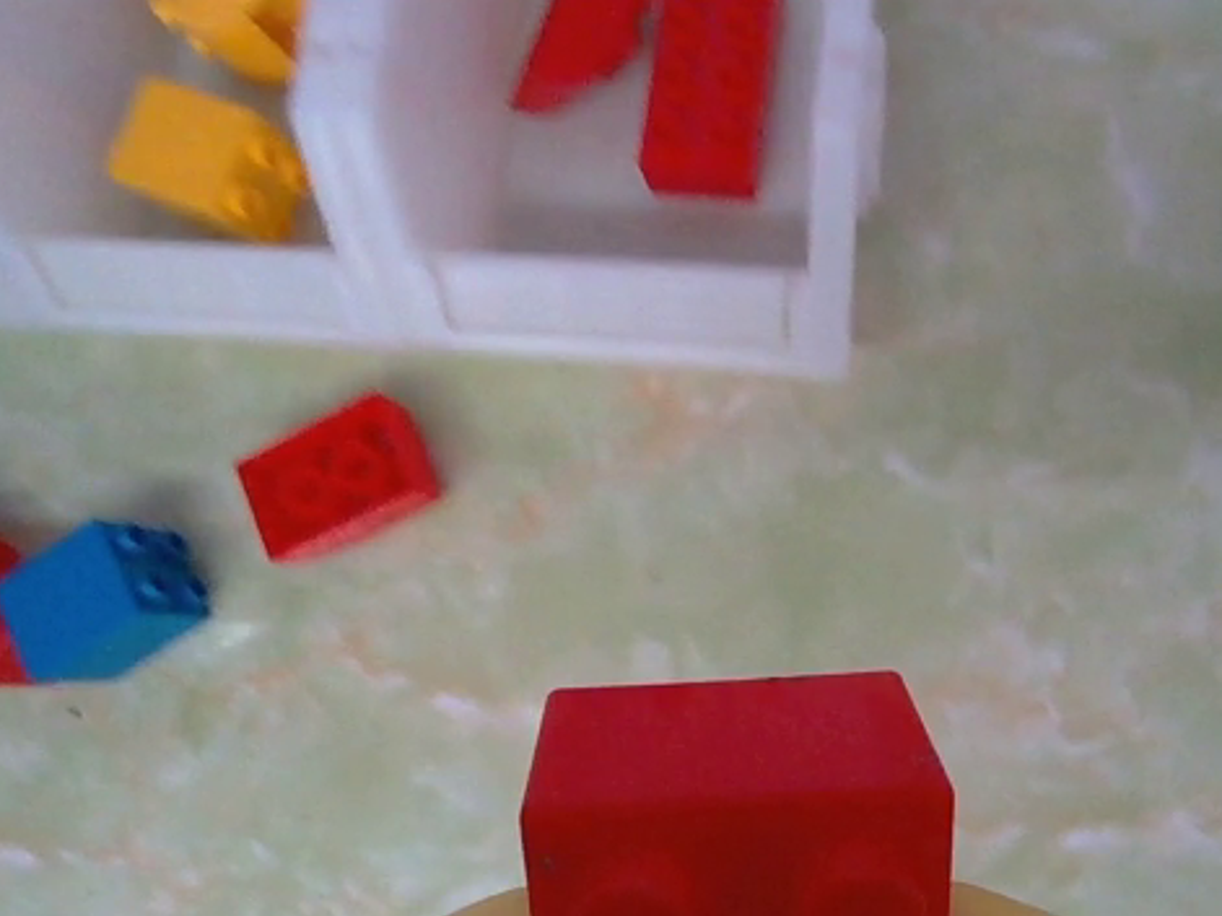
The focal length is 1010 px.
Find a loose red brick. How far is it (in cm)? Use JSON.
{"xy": [333, 470], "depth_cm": 28.4}
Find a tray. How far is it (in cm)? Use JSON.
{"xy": [356, 284], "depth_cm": 26.3}
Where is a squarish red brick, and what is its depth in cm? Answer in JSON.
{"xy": [740, 829], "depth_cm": 7.0}
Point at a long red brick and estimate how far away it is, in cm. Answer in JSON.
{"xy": [712, 73], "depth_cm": 27.5}
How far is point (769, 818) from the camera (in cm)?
7.0
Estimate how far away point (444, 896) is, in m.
0.287
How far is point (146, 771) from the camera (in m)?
0.306
